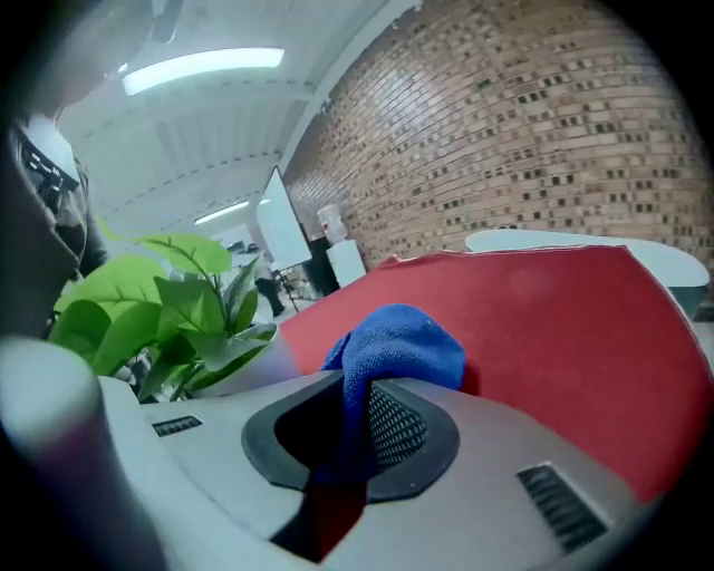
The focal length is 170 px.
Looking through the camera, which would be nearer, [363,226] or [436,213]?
[436,213]

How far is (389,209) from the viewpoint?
1568 mm

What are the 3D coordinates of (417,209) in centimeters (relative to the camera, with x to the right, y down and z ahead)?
(55.2, -67.8, 135.3)

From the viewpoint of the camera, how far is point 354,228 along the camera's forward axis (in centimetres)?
209.9

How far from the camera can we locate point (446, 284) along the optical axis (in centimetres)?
28.2

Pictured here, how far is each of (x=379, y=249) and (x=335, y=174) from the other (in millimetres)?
1111

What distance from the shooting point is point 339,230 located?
2015 millimetres

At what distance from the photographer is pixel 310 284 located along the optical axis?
291.4 cm

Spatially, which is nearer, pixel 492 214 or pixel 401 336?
pixel 401 336

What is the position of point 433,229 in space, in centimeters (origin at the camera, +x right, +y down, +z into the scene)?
(67.4, -49.1, 133.0)

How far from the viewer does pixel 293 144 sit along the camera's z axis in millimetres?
2194

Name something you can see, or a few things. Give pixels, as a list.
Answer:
- bunched blue cloth [396,350]

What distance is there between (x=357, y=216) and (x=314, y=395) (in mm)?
2080

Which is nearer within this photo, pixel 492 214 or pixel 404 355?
pixel 404 355

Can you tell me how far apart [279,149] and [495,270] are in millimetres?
4043

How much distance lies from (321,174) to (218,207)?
365.7 centimetres

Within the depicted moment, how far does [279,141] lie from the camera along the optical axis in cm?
240.8

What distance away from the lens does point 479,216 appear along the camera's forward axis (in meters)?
1.00
